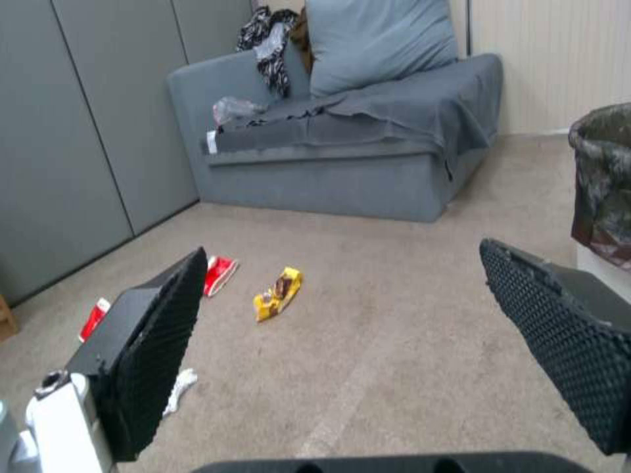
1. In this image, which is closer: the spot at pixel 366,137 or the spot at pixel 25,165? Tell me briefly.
Closer: the spot at pixel 366,137
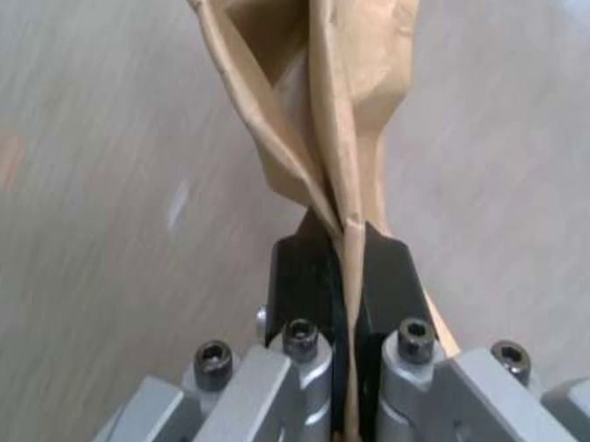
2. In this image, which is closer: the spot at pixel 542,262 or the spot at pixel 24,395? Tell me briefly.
Closer: the spot at pixel 24,395
